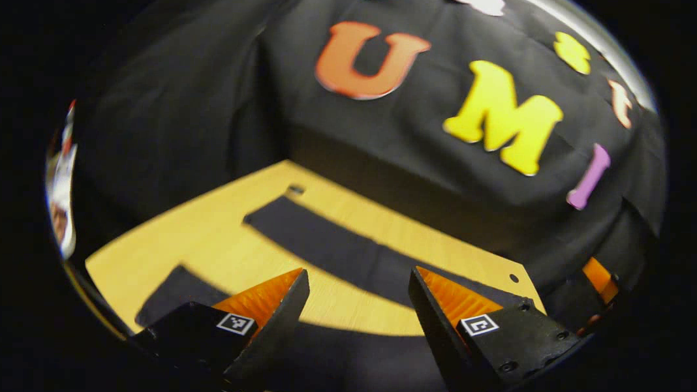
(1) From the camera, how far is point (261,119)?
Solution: ~653 mm
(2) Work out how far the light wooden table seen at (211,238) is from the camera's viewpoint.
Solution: ~308 mm
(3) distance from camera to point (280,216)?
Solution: ~437 mm
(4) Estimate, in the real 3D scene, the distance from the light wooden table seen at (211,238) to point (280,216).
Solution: ~166 mm
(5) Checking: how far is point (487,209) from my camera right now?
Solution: ~567 mm
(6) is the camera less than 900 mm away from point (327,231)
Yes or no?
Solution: yes
